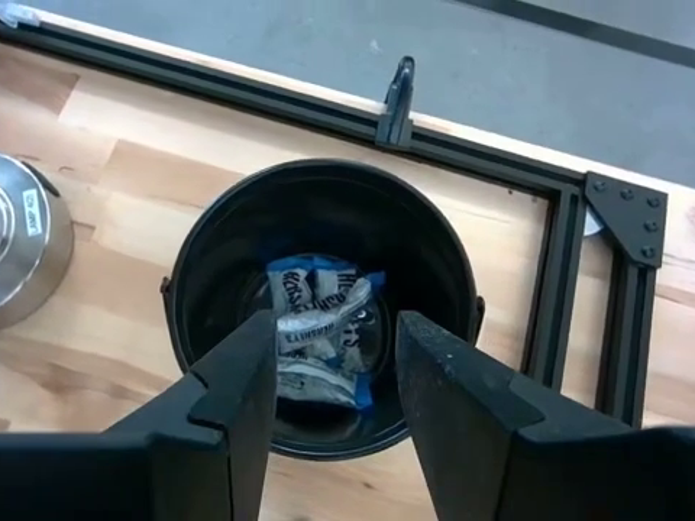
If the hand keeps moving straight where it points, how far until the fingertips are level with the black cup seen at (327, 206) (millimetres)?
180 millimetres
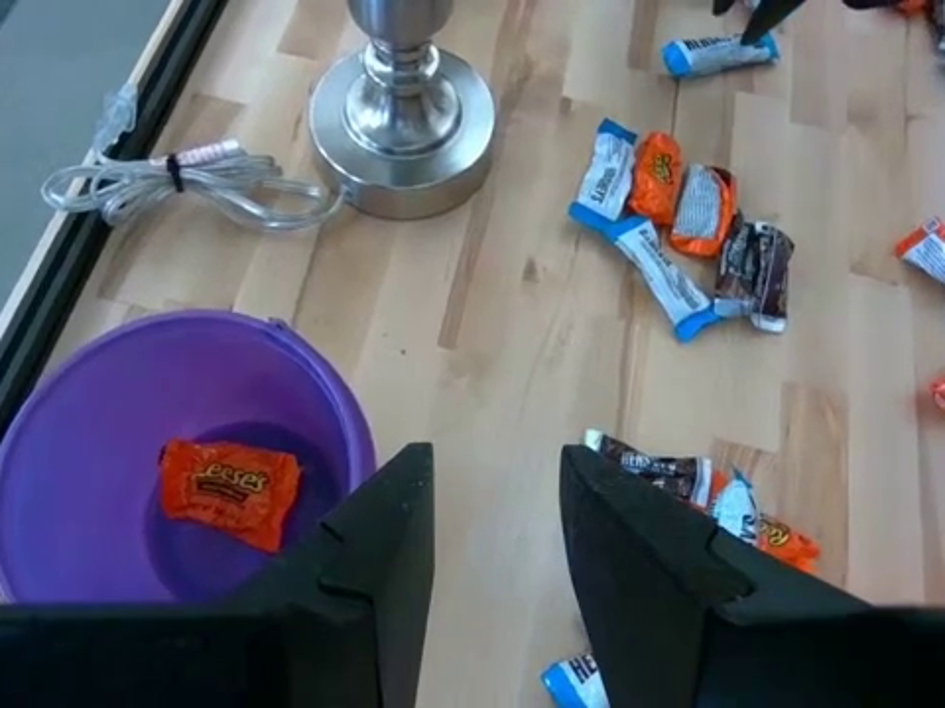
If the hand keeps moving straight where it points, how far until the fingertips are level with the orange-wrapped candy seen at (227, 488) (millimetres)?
206 millimetres
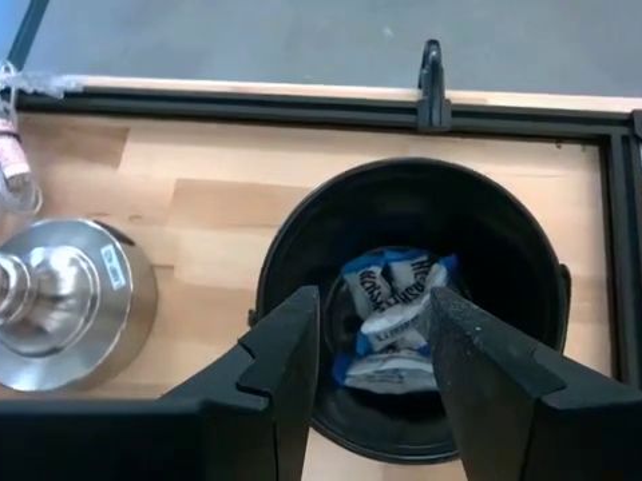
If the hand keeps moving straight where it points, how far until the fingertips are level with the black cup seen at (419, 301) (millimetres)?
145 millimetres
